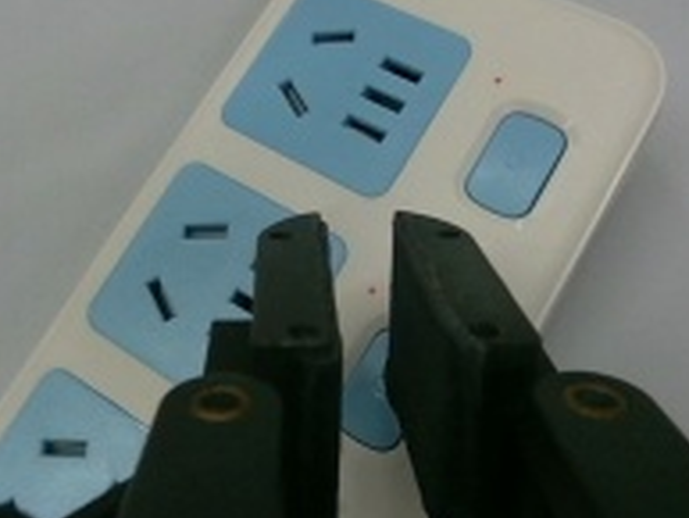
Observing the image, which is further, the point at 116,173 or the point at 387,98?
the point at 116,173

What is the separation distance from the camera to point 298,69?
0.137m

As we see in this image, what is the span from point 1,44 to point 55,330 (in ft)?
0.307

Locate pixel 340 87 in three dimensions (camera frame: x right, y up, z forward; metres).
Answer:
(-0.001, 0.030, 0.135)

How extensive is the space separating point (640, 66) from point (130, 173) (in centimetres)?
10.6

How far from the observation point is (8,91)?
18.1cm

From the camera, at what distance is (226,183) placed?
0.133m

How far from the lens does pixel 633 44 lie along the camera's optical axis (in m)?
0.131

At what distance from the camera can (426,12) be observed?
138mm

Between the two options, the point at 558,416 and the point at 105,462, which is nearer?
the point at 558,416

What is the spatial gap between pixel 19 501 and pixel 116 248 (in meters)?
0.044

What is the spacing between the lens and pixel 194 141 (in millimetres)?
136

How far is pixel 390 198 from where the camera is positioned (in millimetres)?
129

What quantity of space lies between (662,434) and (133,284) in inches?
3.49

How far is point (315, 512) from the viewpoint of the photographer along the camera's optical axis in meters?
0.078

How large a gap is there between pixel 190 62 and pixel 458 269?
0.366 ft

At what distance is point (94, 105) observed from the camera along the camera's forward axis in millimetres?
176

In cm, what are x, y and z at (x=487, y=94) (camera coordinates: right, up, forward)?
(2.4, 2.8, 13.2)

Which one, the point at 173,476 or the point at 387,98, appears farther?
the point at 387,98

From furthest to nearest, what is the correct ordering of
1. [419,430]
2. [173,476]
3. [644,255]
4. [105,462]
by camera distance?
[644,255], [105,462], [419,430], [173,476]

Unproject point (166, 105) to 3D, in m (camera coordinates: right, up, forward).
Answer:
(-0.041, 0.035, 0.174)

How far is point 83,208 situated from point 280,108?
0.195ft

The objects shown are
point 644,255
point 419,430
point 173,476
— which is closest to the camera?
point 173,476
